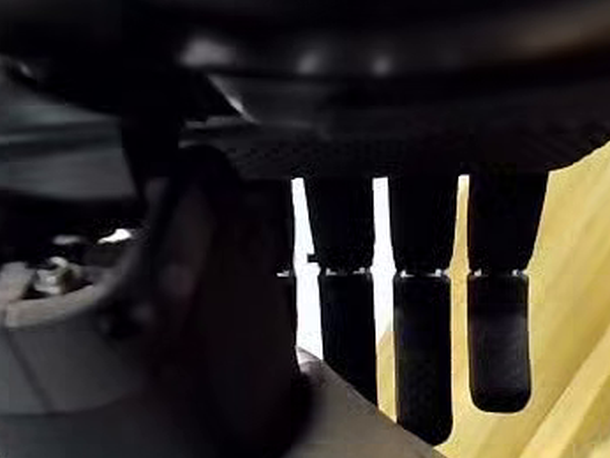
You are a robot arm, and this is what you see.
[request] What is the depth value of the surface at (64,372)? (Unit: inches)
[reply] 2 inches.
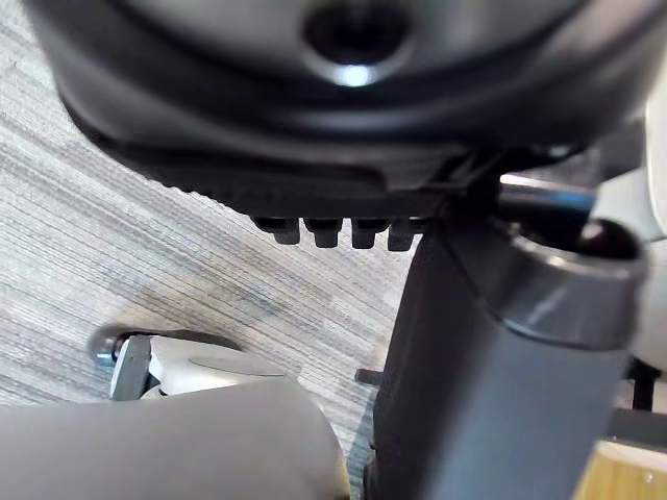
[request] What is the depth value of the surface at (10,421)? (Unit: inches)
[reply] 4 inches.
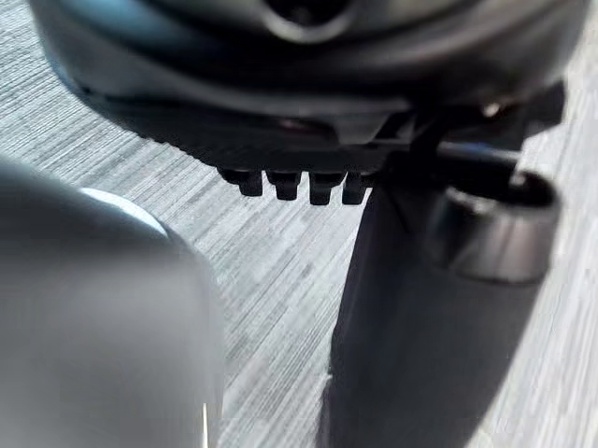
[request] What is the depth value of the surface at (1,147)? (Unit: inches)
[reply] 16 inches.
